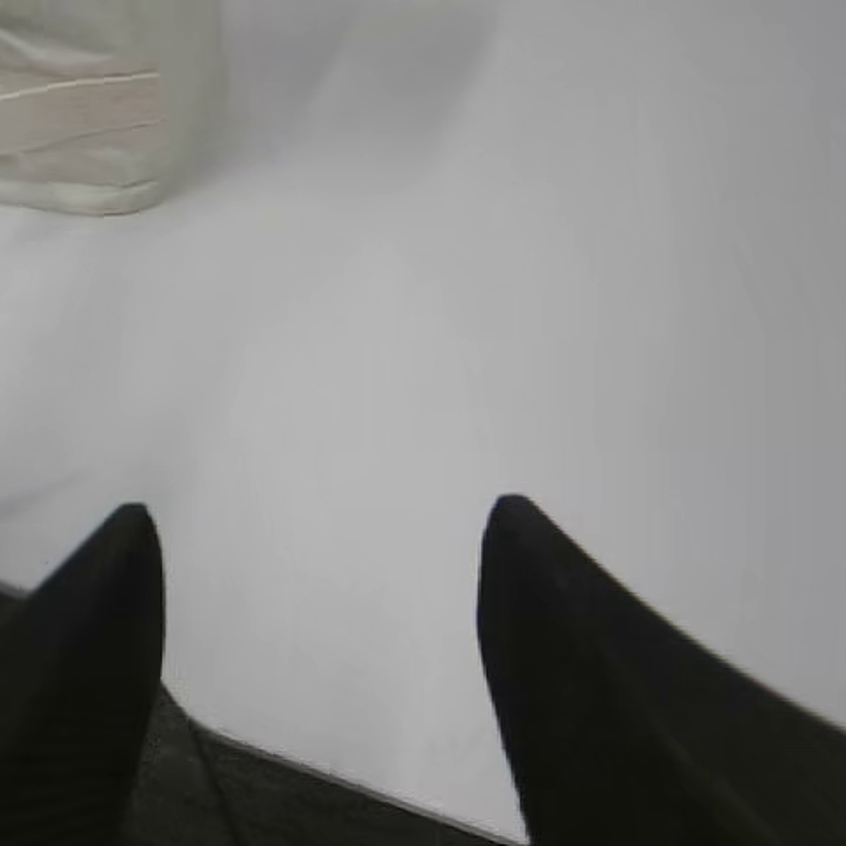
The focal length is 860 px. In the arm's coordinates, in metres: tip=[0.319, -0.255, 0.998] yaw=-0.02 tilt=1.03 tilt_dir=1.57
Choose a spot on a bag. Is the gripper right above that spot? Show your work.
Bag: pixel (73, 106)
Going straight down, the gripper lands at: (334, 823)
Offset right in the image ≈ -0.110 m
Offset up in the image ≈ 0.279 m
Image right, in the arm's axes = (cos(yaw), sin(yaw)) = (cos(-0.02), sin(-0.02)) = (1.000, -0.020)
Image up, in the arm's axes = (-sin(yaw), cos(yaw)) = (0.020, 1.000)
Move = offset right · image right + offset up · image up = -0.110 · (1.000, -0.020) + 0.279 · (0.020, 1.000) = (-0.104, 0.281) m
Goal = tip + move = (0.319, -0.255) + (-0.104, 0.281) = (0.215, 0.026) m
Length of the move = √((-0.104)² + 0.281²) = 0.300 m
Lined up (within 0.02 m)? 0.300 ≥ 0.02, so no
